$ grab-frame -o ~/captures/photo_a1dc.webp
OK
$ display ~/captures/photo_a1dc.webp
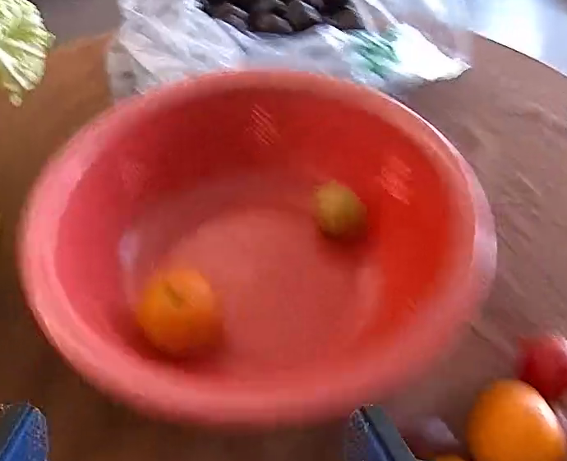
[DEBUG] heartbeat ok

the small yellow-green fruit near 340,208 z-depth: 10.2 inches
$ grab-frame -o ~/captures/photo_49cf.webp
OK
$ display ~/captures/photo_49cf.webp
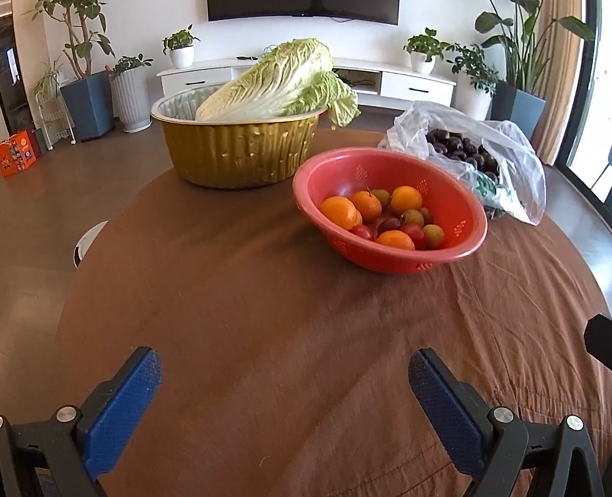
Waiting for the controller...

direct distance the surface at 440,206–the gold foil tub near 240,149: 9.3 inches
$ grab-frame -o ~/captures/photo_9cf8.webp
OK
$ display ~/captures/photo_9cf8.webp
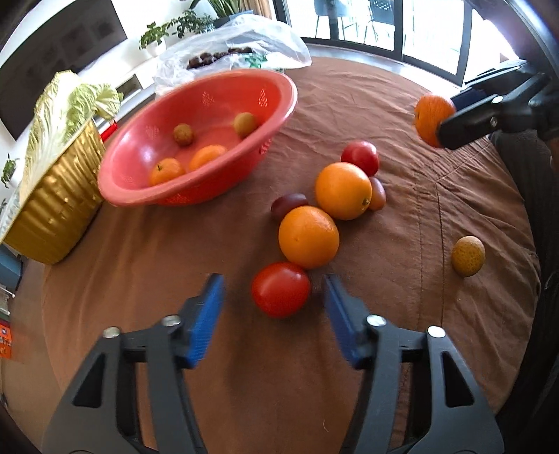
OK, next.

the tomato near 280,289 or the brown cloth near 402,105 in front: The tomato
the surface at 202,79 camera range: 8.2 inches
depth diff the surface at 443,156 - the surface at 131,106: -50.3 inches
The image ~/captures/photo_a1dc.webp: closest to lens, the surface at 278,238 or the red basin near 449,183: The red basin near 449,183
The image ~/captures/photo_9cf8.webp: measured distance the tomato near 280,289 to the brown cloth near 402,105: 10.6 inches
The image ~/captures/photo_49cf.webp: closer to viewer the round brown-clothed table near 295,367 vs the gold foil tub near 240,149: The round brown-clothed table
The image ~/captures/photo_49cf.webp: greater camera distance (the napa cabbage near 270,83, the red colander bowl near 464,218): The napa cabbage
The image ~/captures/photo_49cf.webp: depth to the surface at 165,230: 12.1 inches
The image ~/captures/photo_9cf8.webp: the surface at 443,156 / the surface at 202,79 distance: 11.1 inches
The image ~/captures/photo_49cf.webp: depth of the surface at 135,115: 70.9 inches
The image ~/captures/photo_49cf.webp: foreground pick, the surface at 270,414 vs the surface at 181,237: The surface at 270,414
